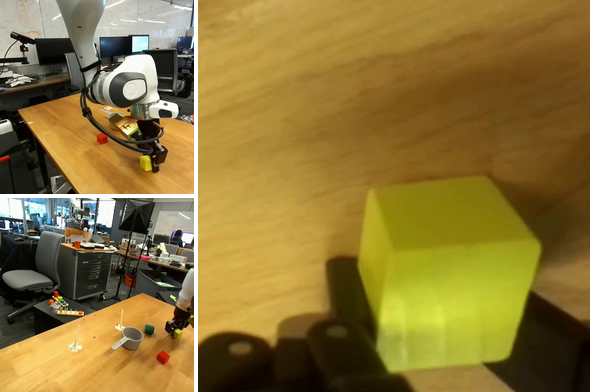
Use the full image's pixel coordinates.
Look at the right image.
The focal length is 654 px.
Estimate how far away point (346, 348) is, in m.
0.120
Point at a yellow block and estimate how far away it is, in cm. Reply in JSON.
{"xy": [451, 273], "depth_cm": 13.0}
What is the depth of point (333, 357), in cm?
11.7
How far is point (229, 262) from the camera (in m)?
0.175
